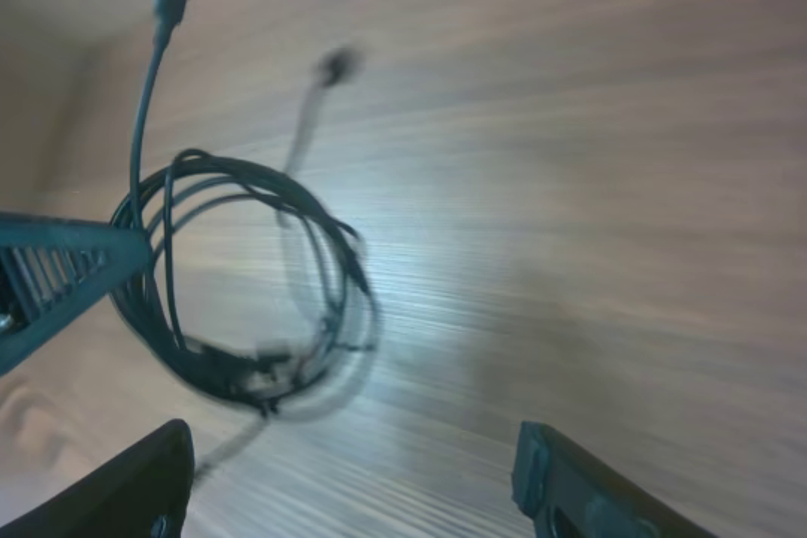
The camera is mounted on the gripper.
**The gripper must shift which way to line up with the coil at (248, 284), left or right?**
left

**what's the forward distance to the coil at (248, 284) from the fingertips along the gripper's pointing direction
Answer in cm.**
33.9 cm

